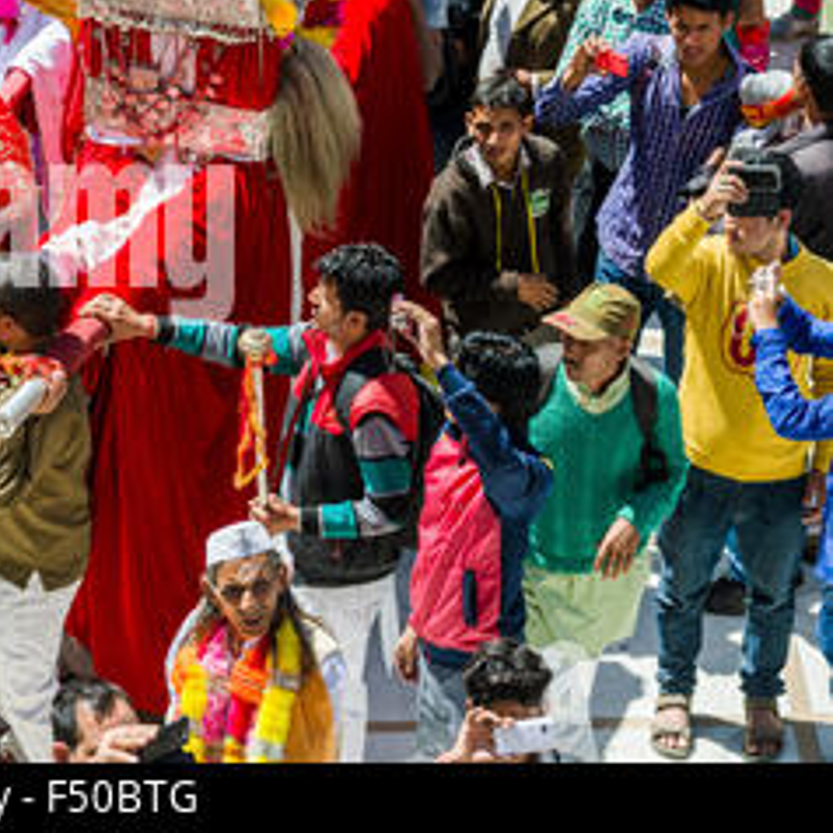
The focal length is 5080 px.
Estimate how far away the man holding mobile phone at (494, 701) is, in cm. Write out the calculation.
Edge pixels: (499, 640), (499, 761)
Real span parallel to the image plane ≈ 24.9 cm
Span in pixels = 761 − 640 = 121 px
Depth = focal length × real span / span in pixels = 5080 × 24.9 / 121 = 1045.4 cm
